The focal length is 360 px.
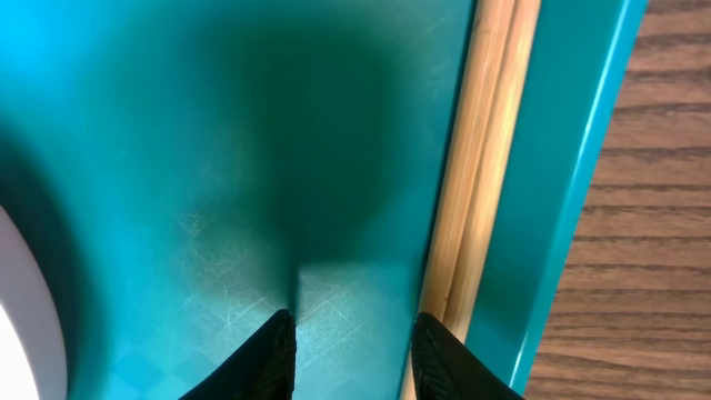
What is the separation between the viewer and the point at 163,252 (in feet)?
0.316

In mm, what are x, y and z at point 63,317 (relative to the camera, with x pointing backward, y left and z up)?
(-101, 82, -34)

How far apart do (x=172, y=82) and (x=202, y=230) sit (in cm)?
3.7

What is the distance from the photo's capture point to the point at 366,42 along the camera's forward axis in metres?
0.082

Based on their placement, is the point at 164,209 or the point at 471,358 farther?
the point at 164,209

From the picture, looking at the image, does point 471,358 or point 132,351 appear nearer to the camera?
point 471,358

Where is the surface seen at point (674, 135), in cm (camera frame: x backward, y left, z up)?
(-9.3, -8.4, 1.7)

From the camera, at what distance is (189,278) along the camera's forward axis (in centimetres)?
9.9

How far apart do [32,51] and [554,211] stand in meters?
0.122

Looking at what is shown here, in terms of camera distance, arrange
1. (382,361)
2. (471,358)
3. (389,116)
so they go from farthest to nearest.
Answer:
(382,361)
(389,116)
(471,358)

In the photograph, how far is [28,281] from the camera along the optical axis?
0.276 feet

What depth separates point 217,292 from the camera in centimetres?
10.1

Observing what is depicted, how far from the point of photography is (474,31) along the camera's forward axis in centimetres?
8.0

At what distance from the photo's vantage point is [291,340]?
9.3 cm

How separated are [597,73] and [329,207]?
0.214 feet

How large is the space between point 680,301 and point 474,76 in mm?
98

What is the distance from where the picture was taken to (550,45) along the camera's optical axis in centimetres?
7.6

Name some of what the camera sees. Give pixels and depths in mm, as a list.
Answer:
- chopsticks (480,167): 87 mm
